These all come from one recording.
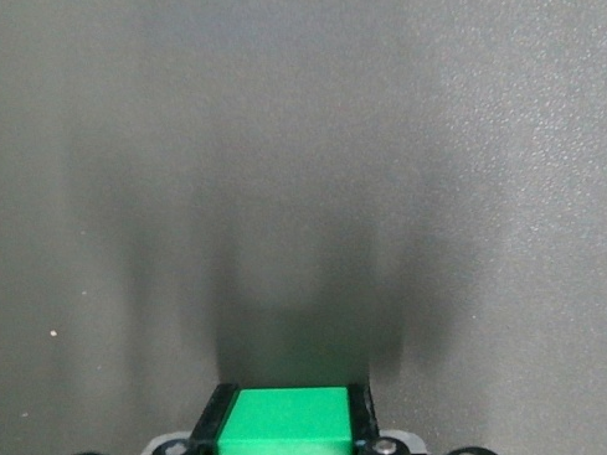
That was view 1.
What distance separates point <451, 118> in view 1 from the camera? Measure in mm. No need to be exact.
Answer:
About 140 millimeters.
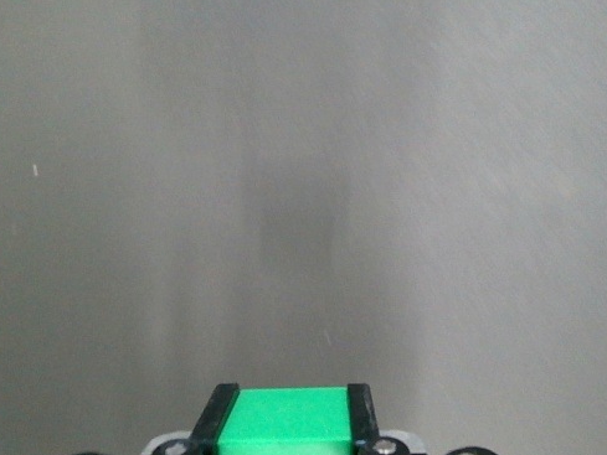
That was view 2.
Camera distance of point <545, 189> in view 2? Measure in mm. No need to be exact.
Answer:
Roughly 217 millimeters.
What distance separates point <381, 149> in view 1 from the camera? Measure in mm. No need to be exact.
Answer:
Maybe 144 millimeters.
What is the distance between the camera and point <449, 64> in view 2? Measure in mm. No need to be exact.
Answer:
Somewhere near 222 millimeters.
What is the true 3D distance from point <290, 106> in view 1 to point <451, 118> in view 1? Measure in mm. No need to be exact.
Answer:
About 48 millimeters apart.
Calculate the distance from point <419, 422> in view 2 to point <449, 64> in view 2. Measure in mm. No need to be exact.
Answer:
Close to 173 millimeters.
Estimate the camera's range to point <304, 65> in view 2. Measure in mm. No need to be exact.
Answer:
It's 234 millimeters away.
